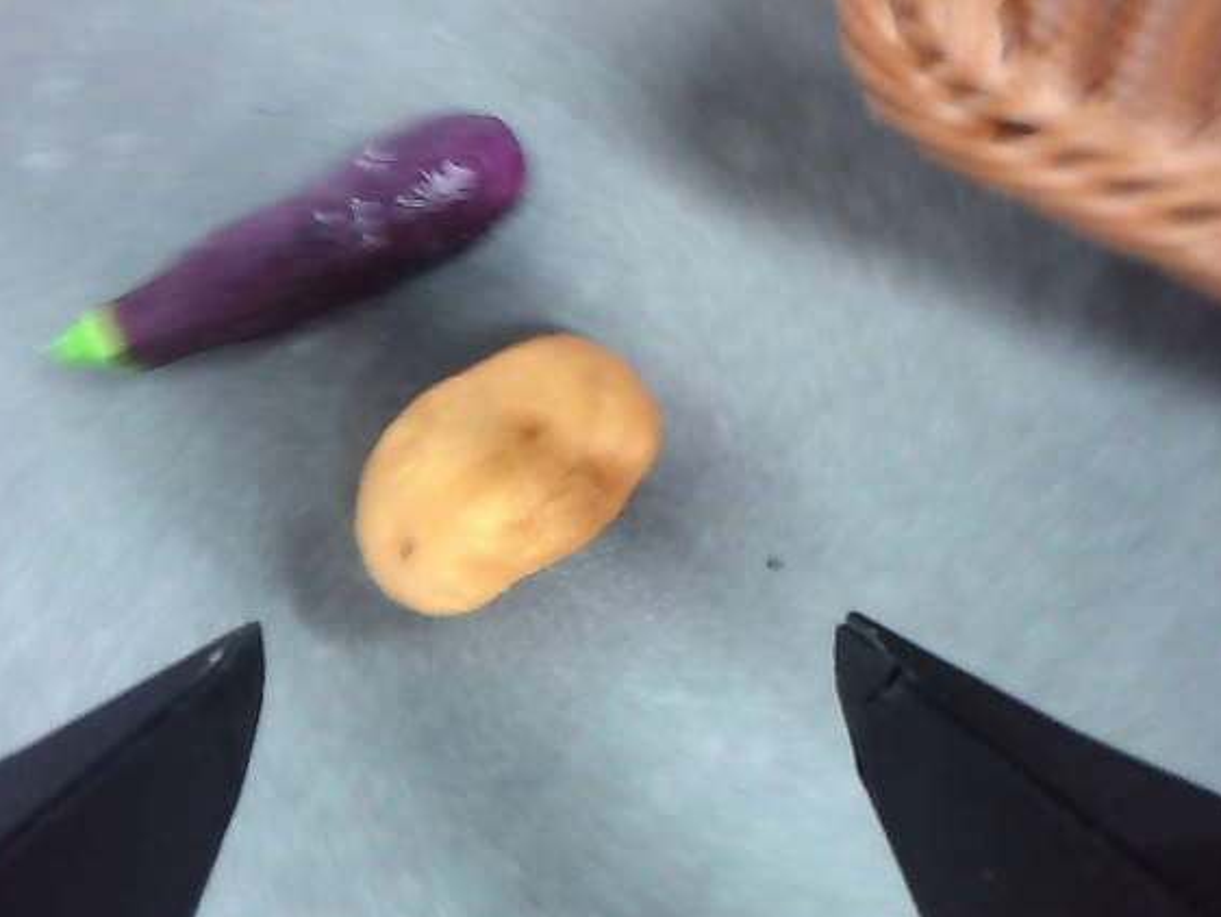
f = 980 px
**Question:** Turn the image upside down: which of the dark purple eggplant or the potato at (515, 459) would now appear lower?
**Answer:** the dark purple eggplant

**Question:** If a hook dragged the dark purple eggplant horizontally until it lined up with the picture's centre, would it move right or left?
**Answer:** right

**Question:** To tow the dark purple eggplant toward the nearer side edge of the picture, do you pull it right?
**Answer:** no

**Question:** A scanner reads this picture one horizontal line at a time, beginning with the bottom line. Which of the dark purple eggplant or the potato does it reach first?
**Answer:** the potato

